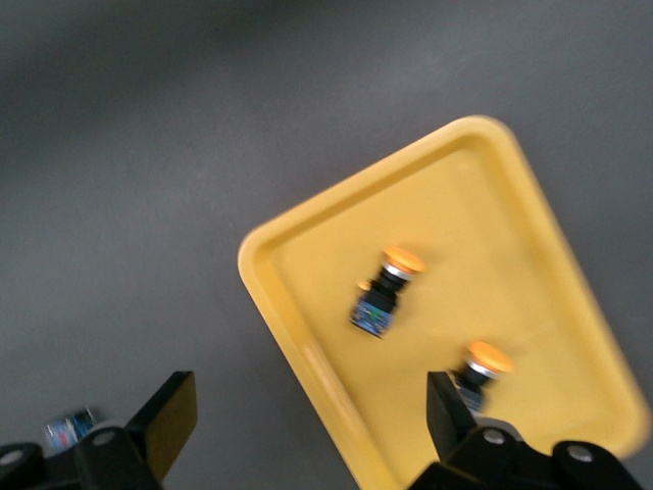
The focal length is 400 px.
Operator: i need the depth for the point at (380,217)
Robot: Roughly 373 mm from the viewpoint.
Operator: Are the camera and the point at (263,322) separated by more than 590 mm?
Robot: No
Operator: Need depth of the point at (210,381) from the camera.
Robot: Around 423 mm.
